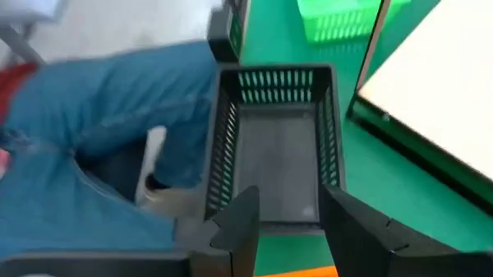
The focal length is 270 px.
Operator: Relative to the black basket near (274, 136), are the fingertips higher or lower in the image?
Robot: Lower.
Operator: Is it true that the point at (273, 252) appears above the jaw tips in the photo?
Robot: No.
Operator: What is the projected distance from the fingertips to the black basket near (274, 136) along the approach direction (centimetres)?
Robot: 17.4 centimetres.
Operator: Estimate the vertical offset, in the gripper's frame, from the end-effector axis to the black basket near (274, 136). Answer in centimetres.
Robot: 3.1 centimetres down.
